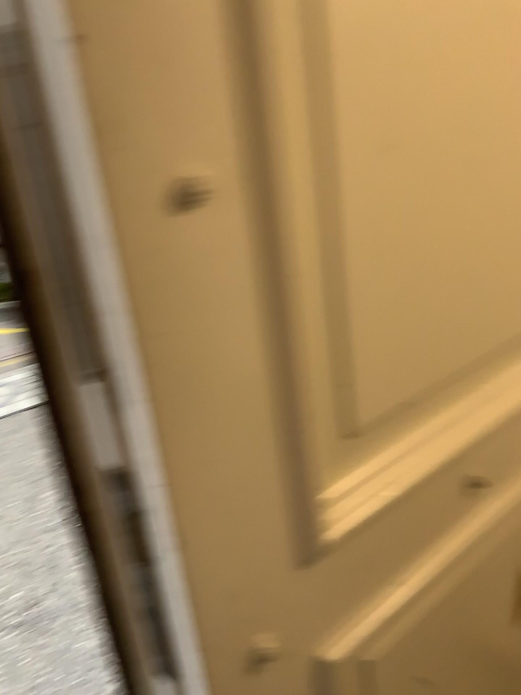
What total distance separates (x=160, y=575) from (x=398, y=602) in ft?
1.04

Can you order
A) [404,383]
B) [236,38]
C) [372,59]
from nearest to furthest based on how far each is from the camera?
[236,38]
[372,59]
[404,383]

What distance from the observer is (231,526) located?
18.7 inches

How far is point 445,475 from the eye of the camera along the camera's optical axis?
61 cm

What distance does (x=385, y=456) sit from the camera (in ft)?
2.12

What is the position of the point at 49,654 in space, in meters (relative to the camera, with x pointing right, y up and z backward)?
(-0.72, -1.07, -1.95)

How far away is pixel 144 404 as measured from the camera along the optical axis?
0.44 m

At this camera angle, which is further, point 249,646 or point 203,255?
point 249,646

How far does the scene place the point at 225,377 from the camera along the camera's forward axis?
1.48 ft

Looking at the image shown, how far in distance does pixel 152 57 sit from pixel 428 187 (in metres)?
0.31

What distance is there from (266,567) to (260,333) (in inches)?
8.6

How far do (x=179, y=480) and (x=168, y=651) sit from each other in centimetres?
19

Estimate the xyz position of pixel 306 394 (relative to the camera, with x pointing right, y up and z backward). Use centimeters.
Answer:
(4, -5, -49)

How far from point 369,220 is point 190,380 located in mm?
265

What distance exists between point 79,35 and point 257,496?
0.36m

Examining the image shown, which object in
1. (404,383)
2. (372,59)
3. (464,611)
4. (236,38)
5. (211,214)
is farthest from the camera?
(464,611)

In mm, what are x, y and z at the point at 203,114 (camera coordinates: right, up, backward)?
(-38, 153, -389)

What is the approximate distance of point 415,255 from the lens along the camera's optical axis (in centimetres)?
58

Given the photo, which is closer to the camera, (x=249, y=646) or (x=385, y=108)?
(x=249, y=646)

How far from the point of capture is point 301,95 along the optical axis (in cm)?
46

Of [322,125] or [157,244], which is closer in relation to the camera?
[157,244]

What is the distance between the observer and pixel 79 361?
421 mm

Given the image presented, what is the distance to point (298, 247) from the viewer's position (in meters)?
0.46
